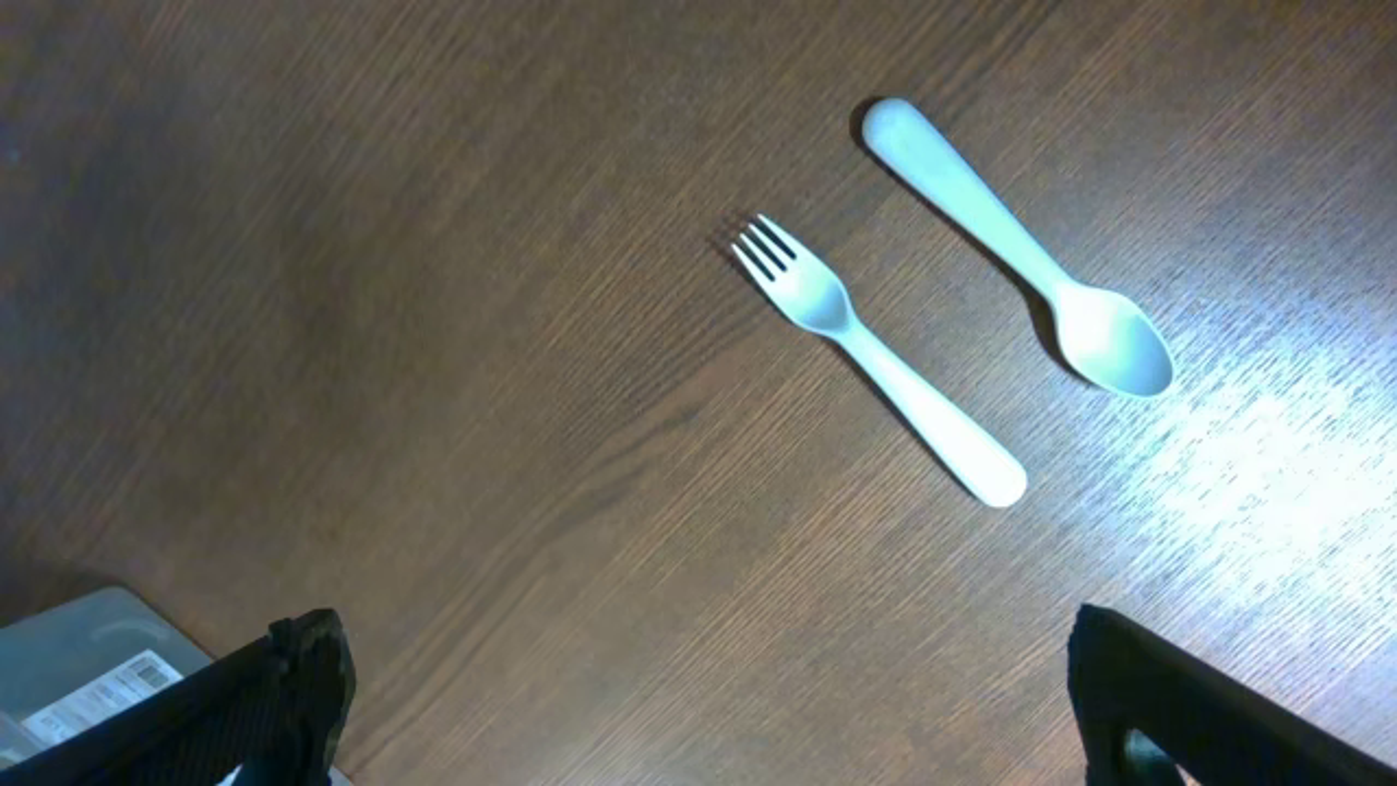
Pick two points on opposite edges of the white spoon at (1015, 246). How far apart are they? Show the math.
True size ≈ 16.0 cm
Endpoints: (874, 105), (1159, 391)
Apparent size = sqrt((1159 - 874)^2 + (391 - 105)^2) = 404 px
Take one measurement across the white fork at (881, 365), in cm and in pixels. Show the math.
True size ≈ 16.0 cm
Endpoints: (746, 230), (1016, 500)
Apparent size = sqrt((1016 - 746)^2 + (500 - 230)^2) = 382 px
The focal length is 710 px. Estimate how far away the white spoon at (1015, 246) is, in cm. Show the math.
Depth = focal length * true size / apparent size = 710 * 16.0 / 404 = 28.1 cm
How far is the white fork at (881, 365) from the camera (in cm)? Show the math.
Depth = focal length * true size / apparent size = 710 * 16.0 / 382 = 29.7 cm
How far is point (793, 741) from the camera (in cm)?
32.9
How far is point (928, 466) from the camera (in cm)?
30.4
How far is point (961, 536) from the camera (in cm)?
30.8
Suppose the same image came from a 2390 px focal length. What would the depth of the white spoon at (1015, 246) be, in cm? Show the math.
Depth = focal length * true size / apparent size = 2390 * 16.0 / 404 = 94.7 cm
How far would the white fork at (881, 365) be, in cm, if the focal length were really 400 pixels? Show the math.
Depth = focal length * true size / apparent size = 400 * 16.0 / 382 = 16.8 cm
